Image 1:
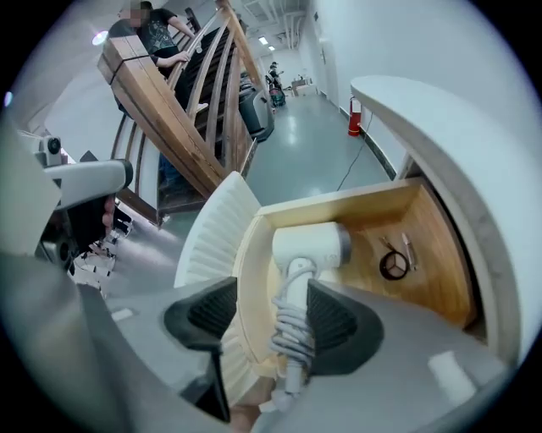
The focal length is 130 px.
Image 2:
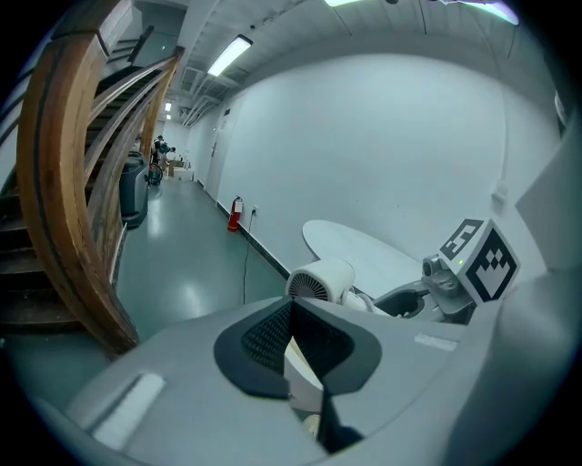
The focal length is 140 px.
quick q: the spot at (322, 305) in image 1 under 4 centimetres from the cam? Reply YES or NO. NO
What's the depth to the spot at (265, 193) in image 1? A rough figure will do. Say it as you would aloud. one hundred nineteen centimetres
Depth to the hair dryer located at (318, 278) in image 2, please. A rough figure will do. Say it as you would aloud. fifteen centimetres
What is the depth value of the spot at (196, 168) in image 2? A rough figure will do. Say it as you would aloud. three hundred ninety-seven centimetres
